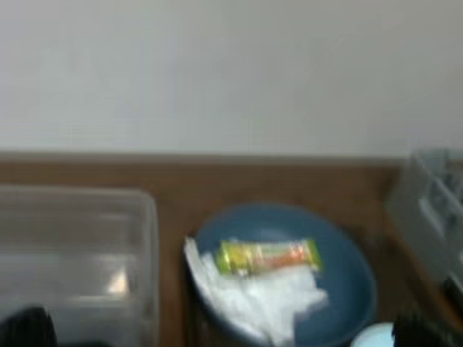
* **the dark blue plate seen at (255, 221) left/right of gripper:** Right
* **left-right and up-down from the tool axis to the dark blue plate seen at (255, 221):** Right 0.039 m / down 0.196 m
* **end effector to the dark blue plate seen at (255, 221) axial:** 0.373 m
